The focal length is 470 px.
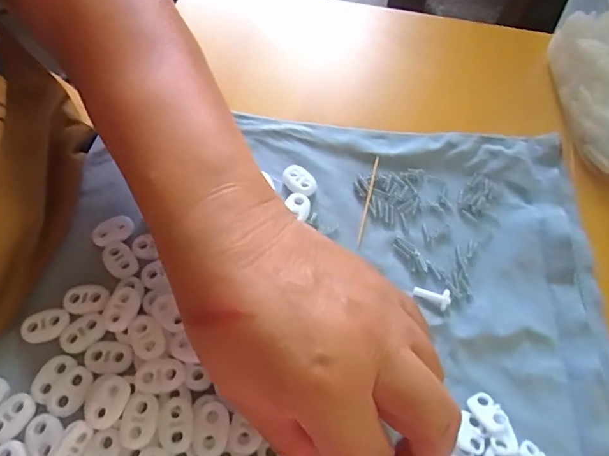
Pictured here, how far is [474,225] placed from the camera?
0.891 feet

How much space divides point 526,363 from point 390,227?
0.321 feet

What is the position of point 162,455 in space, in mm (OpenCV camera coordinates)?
(-60, 96, 200)

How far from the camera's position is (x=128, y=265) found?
0.249 metres

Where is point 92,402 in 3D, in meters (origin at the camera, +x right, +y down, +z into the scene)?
(-0.093, 0.077, 0.208)

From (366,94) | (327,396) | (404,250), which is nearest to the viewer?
(327,396)

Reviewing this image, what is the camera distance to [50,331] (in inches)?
9.11

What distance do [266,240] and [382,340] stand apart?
5.6 cm

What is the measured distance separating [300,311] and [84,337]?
12.7 cm

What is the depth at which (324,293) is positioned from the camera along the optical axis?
6.69 inches

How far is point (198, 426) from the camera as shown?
0.676ft

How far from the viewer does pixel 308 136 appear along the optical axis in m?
0.298

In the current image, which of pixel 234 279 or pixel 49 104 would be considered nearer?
pixel 234 279

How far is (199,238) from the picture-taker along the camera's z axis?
0.565ft

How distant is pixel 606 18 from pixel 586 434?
26.8cm

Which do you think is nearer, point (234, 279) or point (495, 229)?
point (234, 279)

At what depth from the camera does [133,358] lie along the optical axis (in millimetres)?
226

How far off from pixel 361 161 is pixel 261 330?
0.526ft

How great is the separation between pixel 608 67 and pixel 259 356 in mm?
288

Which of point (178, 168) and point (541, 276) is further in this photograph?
point (541, 276)

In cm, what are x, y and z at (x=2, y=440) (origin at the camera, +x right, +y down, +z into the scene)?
(-13.2, 9.3, 20.7)

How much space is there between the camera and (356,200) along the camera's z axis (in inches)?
10.94

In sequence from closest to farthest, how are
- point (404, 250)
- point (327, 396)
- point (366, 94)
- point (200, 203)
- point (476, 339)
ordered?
point (327, 396) < point (200, 203) < point (476, 339) < point (404, 250) < point (366, 94)
